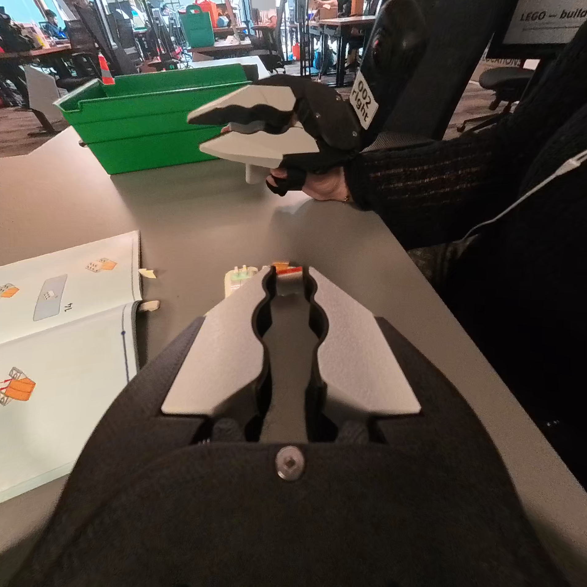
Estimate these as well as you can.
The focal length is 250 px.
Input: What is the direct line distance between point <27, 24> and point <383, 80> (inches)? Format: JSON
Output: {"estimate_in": 197.9}
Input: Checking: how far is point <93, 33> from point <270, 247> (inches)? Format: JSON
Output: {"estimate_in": 89.7}
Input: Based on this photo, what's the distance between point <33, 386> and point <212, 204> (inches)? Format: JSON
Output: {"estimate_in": 10.3}
